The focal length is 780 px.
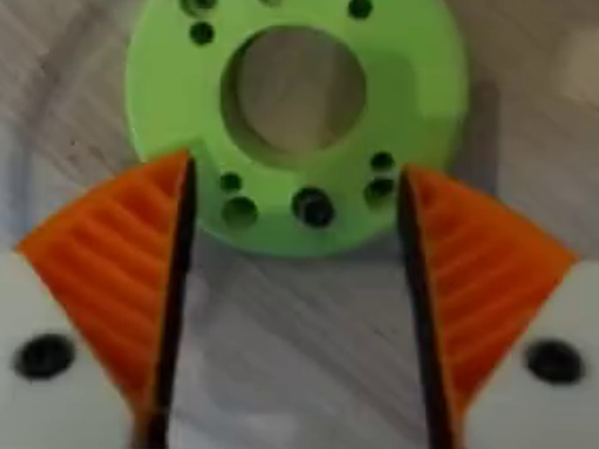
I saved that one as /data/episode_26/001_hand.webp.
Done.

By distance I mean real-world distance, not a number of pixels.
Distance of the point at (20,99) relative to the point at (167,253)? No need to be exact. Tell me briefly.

4 inches or so.

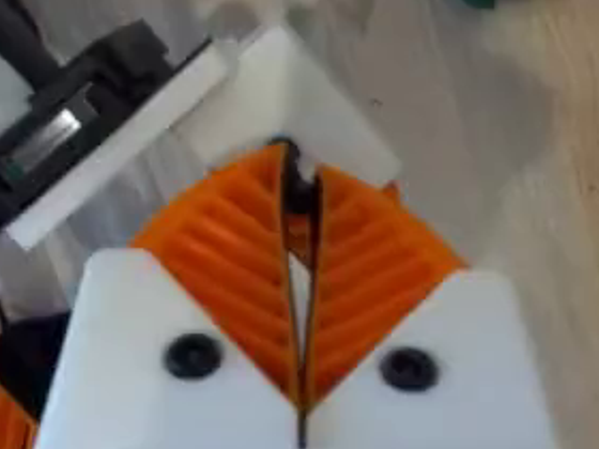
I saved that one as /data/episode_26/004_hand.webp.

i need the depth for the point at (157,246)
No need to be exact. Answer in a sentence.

I'd say 7 inches.

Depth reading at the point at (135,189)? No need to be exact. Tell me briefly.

Roughly 16 inches from the viewpoint.

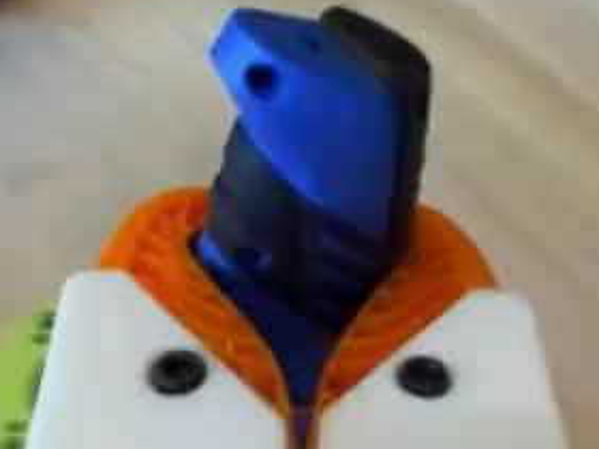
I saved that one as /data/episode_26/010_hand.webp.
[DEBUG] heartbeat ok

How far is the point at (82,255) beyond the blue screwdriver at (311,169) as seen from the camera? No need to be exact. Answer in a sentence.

The point at (82,255) is farther by 10 inches.

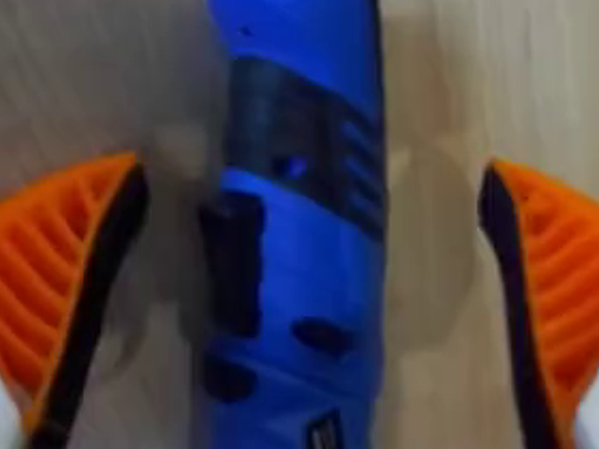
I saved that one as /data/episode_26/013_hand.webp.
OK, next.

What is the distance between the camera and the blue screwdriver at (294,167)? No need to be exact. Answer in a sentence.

The depth is 7 inches.

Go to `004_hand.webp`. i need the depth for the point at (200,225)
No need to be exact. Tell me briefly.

Estimated at 7 inches.

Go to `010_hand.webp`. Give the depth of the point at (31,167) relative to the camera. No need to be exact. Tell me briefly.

17 inches or so.

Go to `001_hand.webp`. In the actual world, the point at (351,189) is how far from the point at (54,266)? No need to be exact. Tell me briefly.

approx 3 inches

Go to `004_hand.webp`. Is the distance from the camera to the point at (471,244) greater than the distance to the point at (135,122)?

Yes.

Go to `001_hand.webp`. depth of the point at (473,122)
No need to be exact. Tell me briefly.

9 inches, roughly.

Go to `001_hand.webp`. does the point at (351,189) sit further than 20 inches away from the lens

No.

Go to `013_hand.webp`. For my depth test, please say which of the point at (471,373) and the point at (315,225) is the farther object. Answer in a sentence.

The point at (471,373) is deeper.

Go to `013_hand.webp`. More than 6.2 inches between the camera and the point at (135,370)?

Yes.

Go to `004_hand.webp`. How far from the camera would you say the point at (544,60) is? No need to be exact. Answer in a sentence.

It's 14 inches away.

